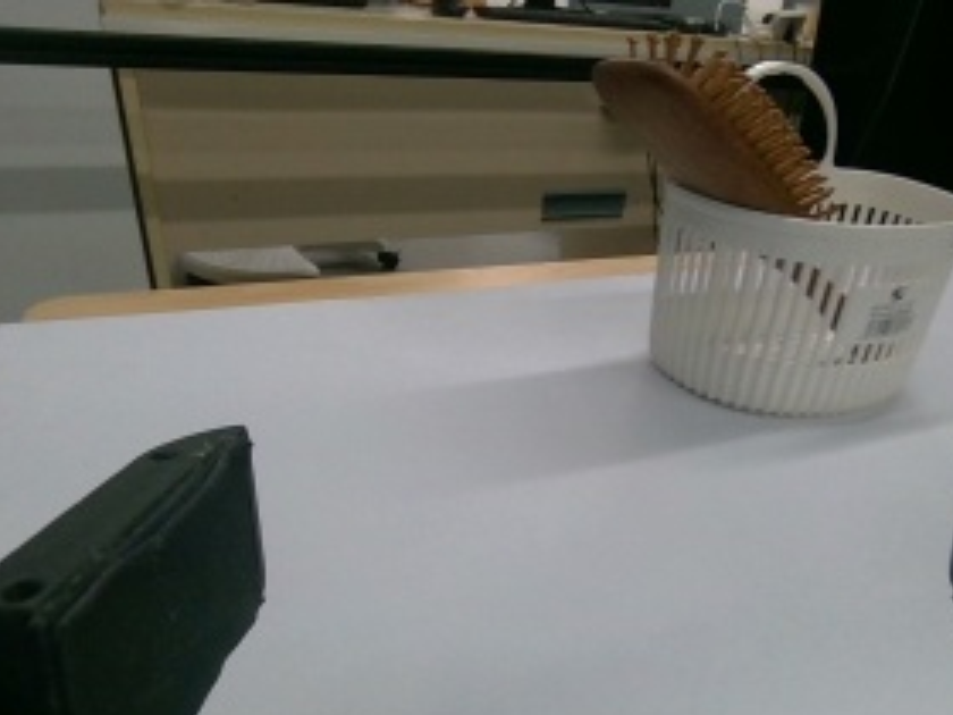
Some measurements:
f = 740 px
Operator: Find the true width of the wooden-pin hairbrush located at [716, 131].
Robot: around 0.053 metres
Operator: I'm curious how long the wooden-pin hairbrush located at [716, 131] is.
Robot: around 0.091 metres
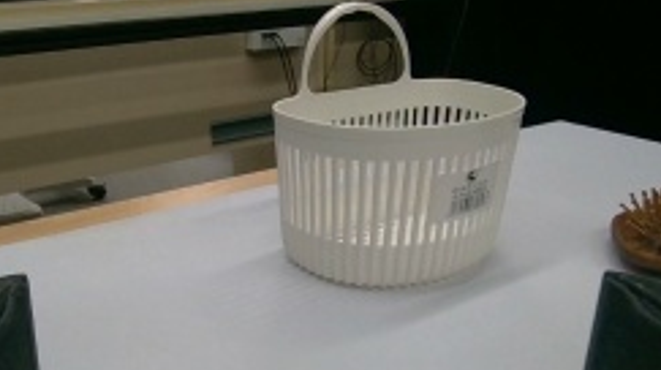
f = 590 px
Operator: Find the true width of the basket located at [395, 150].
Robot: around 0.140 metres
